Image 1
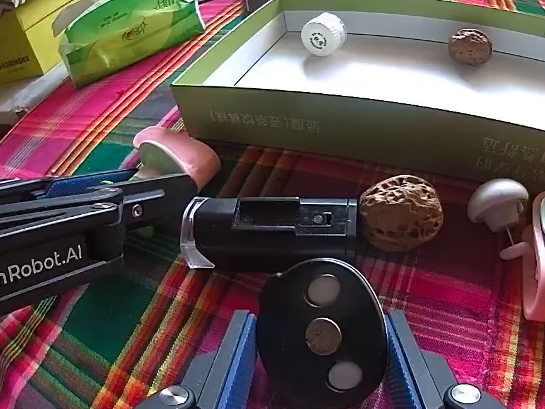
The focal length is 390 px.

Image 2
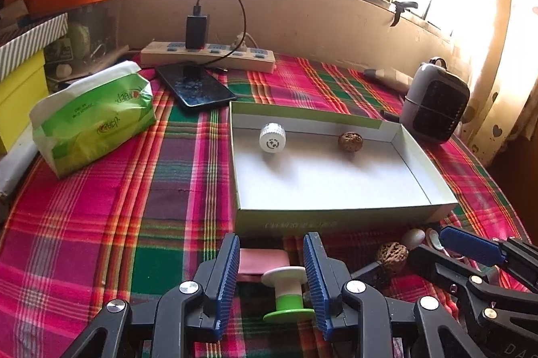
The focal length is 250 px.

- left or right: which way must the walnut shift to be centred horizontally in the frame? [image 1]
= left
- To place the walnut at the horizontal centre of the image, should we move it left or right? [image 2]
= left
